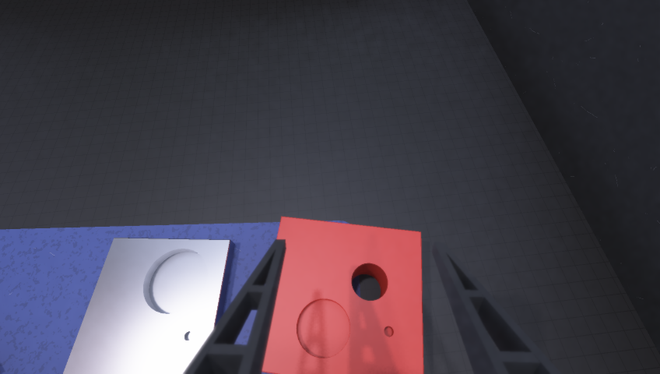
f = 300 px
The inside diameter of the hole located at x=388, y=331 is 0.6 centimeters.
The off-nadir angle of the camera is 28°.
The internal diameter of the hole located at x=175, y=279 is 4.7 centimeters.
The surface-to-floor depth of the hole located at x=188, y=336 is 0.4 centimeters.
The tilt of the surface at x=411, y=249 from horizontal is 0°.
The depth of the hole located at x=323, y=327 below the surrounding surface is 0.5 centimeters.
